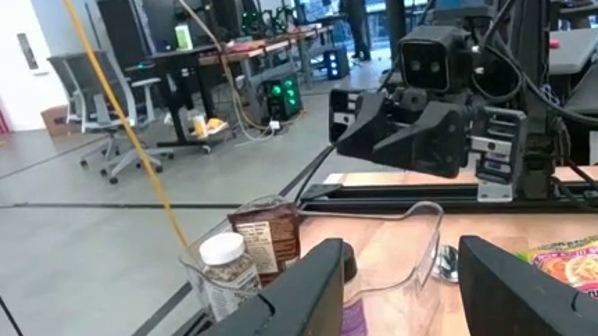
Find the depth of the point at <60, 103>. Roughly is fine. Tell me briefly. Answer: The scene depth at the point at <60, 103> is 6.1 m.
Find the depth of the point at <24, 225>. Roughly is fine. Tell me briefly. Answer: The scene depth at the point at <24, 225> is 3.4 m.
Find the depth of the point at <403, 147>. Roughly is fine. Tell me briefly. Answer: The scene depth at the point at <403, 147> is 0.3 m.
Find the depth of the point at <106, 247>. Roughly is fine. Tell me briefly. Answer: The scene depth at the point at <106, 247> is 2.9 m.
Find the depth of the point at <235, 56>. Roughly is fine. Tell me briefly. Answer: The scene depth at the point at <235, 56> is 4.2 m.
I need to know if the point at <501, 325> is closer than 0.04 m to the camera. Answer yes or no. Answer: no
